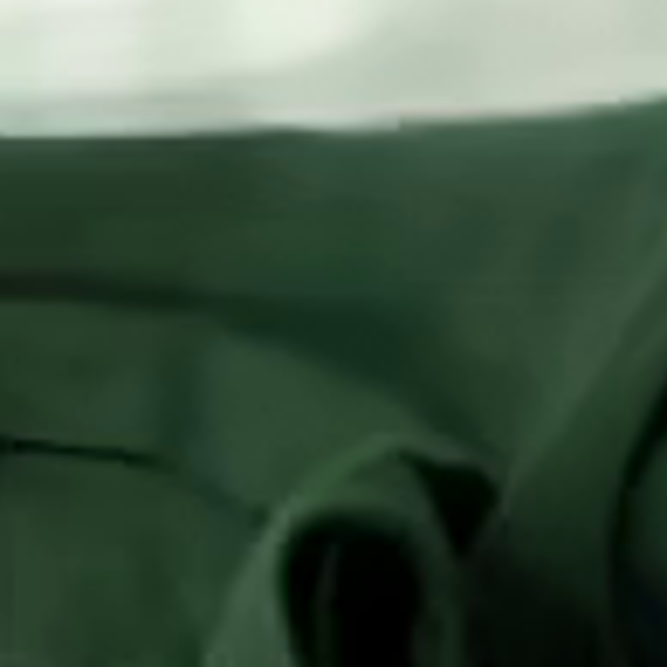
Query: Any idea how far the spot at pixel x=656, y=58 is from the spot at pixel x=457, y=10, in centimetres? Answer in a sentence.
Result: The straight-line distance between the spot at pixel x=656, y=58 and the spot at pixel x=457, y=10 is 5.4 cm.
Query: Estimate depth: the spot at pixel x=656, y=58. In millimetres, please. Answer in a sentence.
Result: The spot at pixel x=656, y=58 appears at a camera distance of 338 mm.
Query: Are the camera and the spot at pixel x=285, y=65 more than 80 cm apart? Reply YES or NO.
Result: NO.
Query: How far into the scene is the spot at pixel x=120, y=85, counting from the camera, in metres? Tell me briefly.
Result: The spot at pixel x=120, y=85 sits 0.449 m from the camera.
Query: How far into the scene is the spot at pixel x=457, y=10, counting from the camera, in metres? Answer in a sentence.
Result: Looking through the camera, the spot at pixel x=457, y=10 is about 0.371 m away.
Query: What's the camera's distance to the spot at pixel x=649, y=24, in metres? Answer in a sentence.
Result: Relative to the camera, the spot at pixel x=649, y=24 sits at a depth of 0.338 m.
